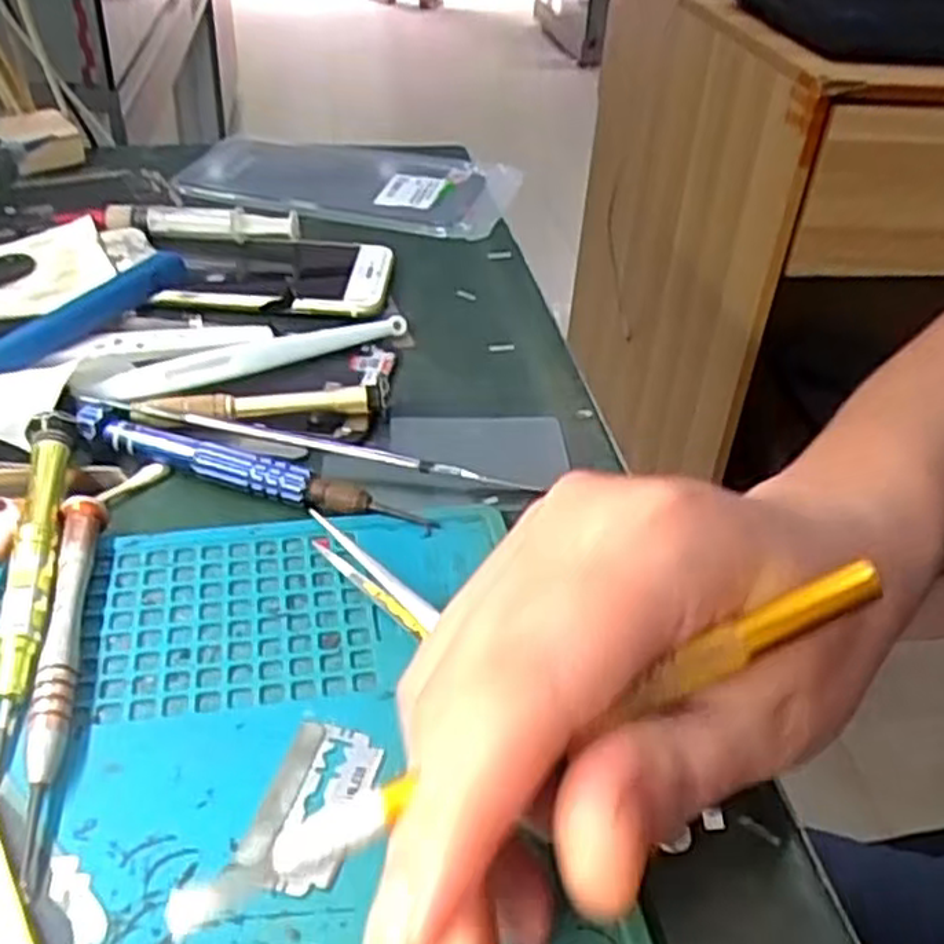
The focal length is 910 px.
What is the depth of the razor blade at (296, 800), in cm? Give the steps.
Edges: (357, 730), (276, 891)
Actual size across the view: about 4.2 cm
Size in the image = sqrt((357 - 276)^2 + (891 - 730)^2) = 180 px
Depth = focal length * actual size / size in the image = 910 * 4.2 / 180 = 21.2 cm
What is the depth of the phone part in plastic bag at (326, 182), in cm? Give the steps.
Edges: (196, 159), (507, 207)
Actual size across the view: about 18.0 cm
Size in the image = sqrt((507 - 196)^2 + (207 - 159)^2) = 315 px
Depth = focal length * actual size / size in the image = 910 * 18.0 / 315 = 52.0 cm
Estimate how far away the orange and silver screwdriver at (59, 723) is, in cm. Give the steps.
Edges: (88, 497), (22, 887)
Actual size across the view: about 10.1 cm
Size in the image = sqrt((88 - 22)^2 + (887 - 497)^2) = 396 px
Depth = focal length * actual size / size in the image = 910 * 10.1 / 396 = 23.2 cm
